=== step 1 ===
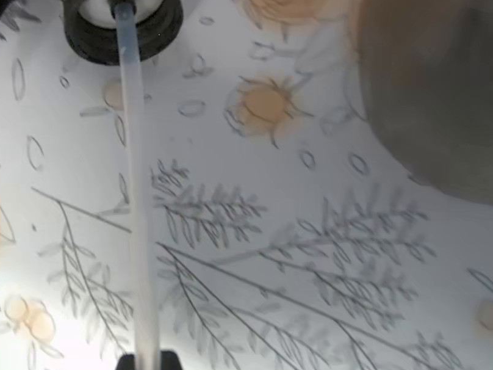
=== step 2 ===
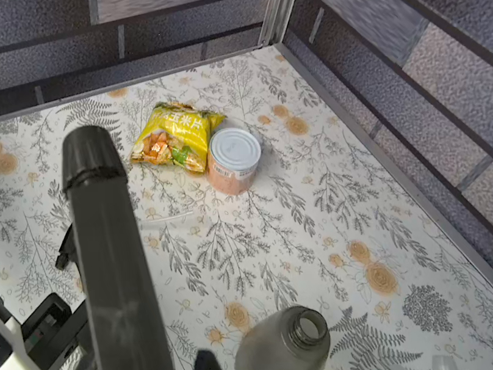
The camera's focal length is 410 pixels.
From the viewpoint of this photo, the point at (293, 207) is 65.5 centimetres away.
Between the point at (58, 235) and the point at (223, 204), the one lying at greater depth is the point at (223, 204).
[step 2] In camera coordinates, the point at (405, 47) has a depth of 68.9 centimetres.
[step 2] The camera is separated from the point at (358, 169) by 72.3 centimetres.
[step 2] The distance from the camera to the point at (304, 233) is 63.4 centimetres.
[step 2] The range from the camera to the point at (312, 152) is 72.3 centimetres.
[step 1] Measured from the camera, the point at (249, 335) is 14.0 centimetres away.
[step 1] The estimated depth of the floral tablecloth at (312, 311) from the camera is 14.2 centimetres.
